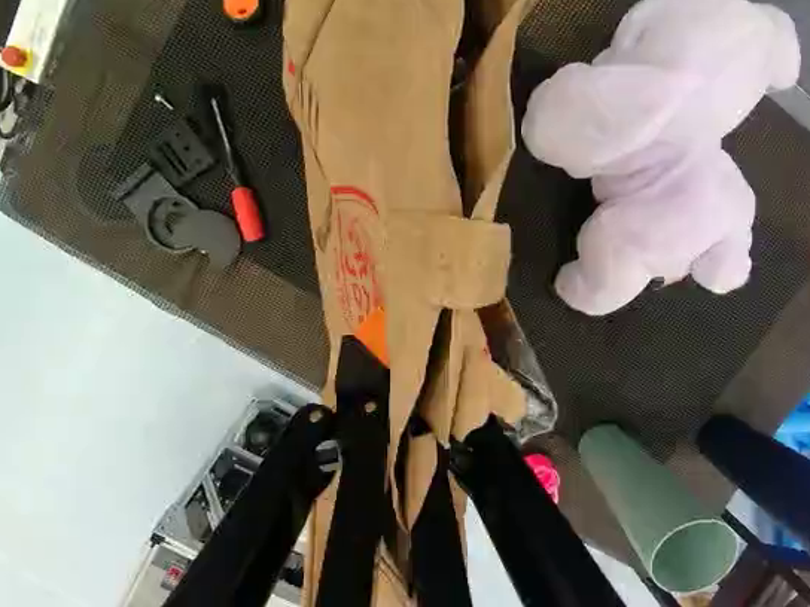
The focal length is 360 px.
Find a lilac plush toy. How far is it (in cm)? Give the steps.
Position in the image: (669, 145)
Opposite edges: (644, 0), (695, 281)
Size in pixels = √((695 - 644)² + (281 - 0)²) = 286 px
Actual size ≈ 25.3 cm
Depth = focal length · actual size / size in pixels = 360 · 25.3 / 286 = 31.8 cm
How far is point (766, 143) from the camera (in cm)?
42.9
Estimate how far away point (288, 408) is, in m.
1.134
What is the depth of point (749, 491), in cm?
41.6
